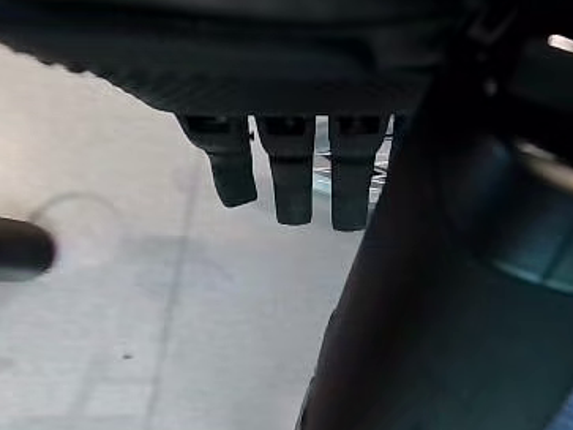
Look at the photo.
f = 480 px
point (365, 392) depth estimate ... 6.3 cm.
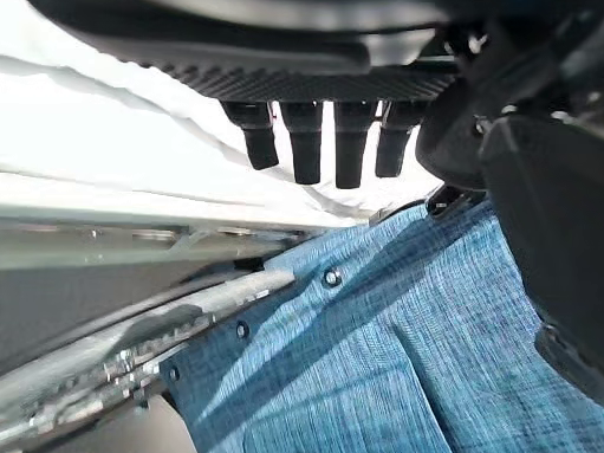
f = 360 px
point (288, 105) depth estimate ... 9.9 cm.
